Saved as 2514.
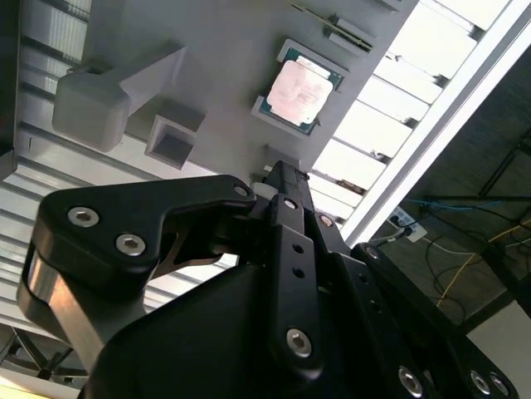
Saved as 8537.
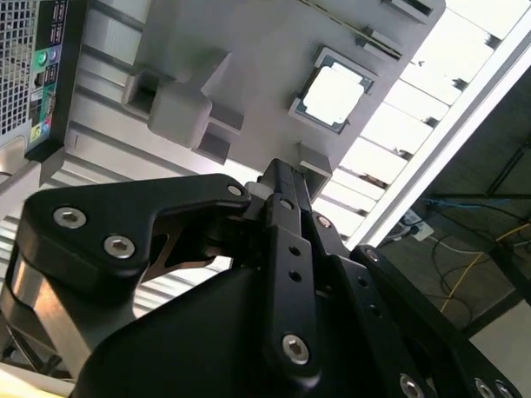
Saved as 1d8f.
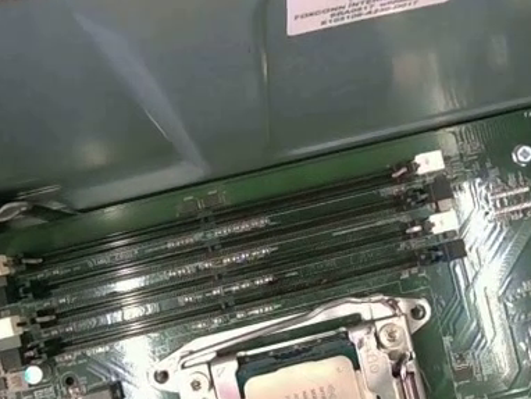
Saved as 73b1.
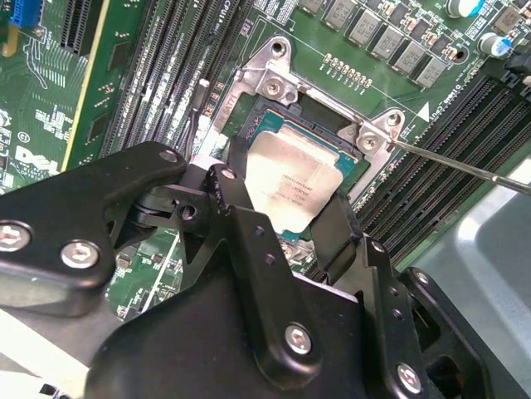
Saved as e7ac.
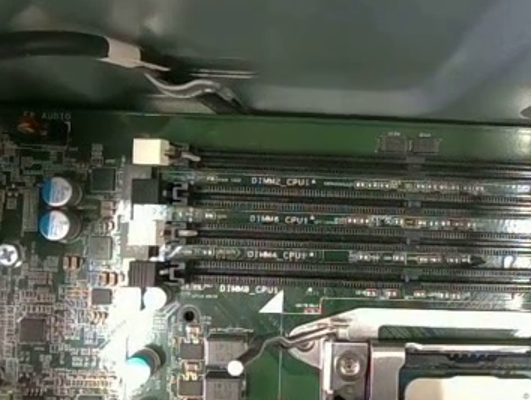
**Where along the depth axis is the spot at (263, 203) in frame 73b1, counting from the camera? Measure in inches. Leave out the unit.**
5.8

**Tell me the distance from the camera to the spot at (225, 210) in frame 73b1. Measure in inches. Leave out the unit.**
3.7

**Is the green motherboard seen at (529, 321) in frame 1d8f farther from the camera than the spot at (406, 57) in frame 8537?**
no

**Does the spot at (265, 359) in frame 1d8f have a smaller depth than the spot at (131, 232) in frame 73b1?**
no

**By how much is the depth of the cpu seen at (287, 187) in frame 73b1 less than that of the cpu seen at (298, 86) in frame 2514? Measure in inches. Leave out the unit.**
4.4

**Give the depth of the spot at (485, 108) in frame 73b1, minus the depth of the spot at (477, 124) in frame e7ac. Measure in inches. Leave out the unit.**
-1.4

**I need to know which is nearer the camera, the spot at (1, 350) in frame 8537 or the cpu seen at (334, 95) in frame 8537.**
cpu seen at (334, 95) in frame 8537

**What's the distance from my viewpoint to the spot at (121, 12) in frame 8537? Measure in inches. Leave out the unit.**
11.4

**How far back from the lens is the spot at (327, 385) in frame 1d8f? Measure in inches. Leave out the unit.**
7.3

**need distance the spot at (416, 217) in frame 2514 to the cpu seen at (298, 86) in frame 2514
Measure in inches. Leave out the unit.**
47.1

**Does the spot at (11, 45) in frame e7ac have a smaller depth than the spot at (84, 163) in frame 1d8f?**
yes

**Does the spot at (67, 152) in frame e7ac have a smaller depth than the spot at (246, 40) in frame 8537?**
yes

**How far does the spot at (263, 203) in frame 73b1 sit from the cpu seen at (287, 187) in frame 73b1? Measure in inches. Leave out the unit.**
0.5

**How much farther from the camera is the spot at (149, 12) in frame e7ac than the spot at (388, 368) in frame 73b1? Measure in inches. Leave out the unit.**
1.6

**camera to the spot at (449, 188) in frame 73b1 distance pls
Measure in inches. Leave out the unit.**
6.1

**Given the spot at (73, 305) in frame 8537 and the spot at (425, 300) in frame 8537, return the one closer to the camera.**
spot at (73, 305) in frame 8537

